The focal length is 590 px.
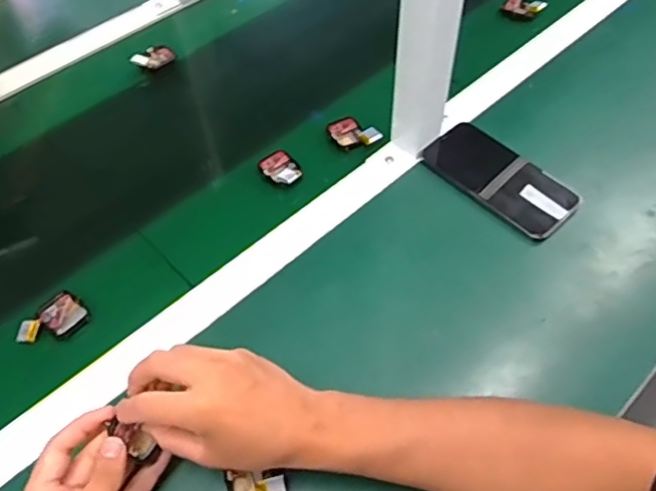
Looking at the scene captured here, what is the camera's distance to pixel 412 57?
55.2cm

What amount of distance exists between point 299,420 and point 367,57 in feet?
2.403

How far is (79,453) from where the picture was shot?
413 millimetres

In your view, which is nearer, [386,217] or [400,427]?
[400,427]

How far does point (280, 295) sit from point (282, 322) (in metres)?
0.026

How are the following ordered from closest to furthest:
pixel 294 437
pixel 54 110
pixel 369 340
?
pixel 294 437 → pixel 369 340 → pixel 54 110

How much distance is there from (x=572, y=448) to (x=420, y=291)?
19.0 cm

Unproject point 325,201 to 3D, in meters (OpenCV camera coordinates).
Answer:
(-0.003, -0.046, 0.620)

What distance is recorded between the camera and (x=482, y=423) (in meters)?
0.391

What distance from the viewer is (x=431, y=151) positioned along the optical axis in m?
0.626

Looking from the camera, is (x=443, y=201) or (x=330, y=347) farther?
(x=443, y=201)

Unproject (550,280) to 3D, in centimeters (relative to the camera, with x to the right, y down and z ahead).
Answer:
(20.1, 3.1, 53.0)

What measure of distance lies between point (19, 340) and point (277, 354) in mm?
227

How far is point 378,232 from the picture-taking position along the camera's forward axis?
551mm

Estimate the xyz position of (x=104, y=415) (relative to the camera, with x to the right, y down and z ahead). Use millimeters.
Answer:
(-156, 119, 411)

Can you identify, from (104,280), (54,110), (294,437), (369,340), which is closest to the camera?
(294,437)

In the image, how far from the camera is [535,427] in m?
0.388

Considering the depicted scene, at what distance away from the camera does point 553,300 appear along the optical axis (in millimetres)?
519

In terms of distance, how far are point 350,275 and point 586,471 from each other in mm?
246

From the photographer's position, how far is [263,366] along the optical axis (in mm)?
407

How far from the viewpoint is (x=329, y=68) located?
3.375ft

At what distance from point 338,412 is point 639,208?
382 millimetres

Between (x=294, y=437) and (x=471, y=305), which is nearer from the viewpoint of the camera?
(x=294, y=437)
